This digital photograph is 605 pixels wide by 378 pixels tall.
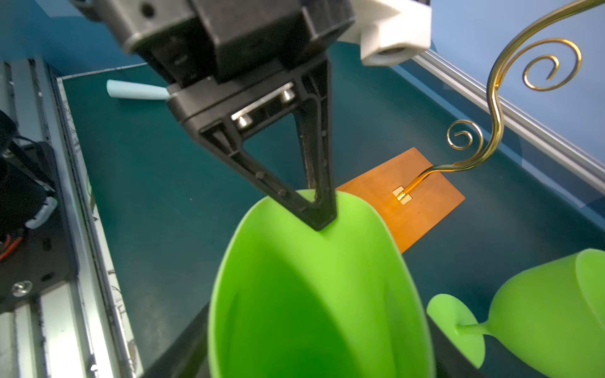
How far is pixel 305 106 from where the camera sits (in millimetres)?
95

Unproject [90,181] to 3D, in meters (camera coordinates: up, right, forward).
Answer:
(-0.011, -0.287, 0.284)

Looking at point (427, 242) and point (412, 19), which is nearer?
point (412, 19)

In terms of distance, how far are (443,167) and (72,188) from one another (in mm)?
476

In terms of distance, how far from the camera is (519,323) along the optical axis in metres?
0.174

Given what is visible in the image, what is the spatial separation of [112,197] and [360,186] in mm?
343

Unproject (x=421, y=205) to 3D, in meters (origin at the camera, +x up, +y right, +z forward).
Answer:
(-0.048, 0.185, 0.336)

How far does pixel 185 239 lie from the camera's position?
265 millimetres

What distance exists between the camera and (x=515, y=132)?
0.440m

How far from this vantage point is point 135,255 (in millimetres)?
246

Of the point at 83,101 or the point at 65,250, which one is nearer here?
the point at 65,250

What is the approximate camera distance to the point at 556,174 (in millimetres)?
437

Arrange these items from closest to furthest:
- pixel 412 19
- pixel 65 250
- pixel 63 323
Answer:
pixel 412 19, pixel 63 323, pixel 65 250

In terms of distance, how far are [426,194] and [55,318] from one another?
47.5 cm

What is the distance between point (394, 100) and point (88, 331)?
0.617 metres

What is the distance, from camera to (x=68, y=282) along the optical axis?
22.2cm

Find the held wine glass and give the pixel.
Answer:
(311, 294)

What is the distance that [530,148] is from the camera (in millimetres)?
451
